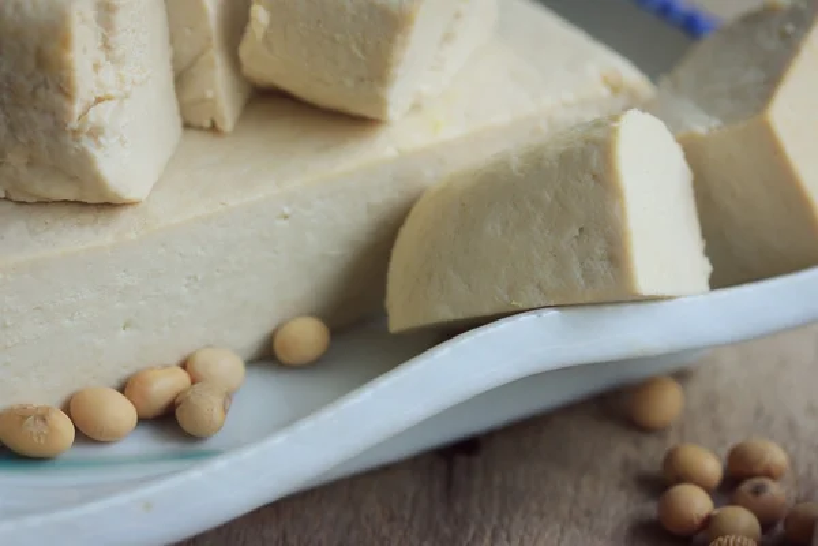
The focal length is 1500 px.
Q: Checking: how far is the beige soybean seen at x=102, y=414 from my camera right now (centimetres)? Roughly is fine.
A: approximately 18 centimetres
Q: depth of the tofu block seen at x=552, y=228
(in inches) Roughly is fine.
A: approximately 7 inches
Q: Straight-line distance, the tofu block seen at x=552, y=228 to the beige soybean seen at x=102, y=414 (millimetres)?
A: approximately 57 millimetres
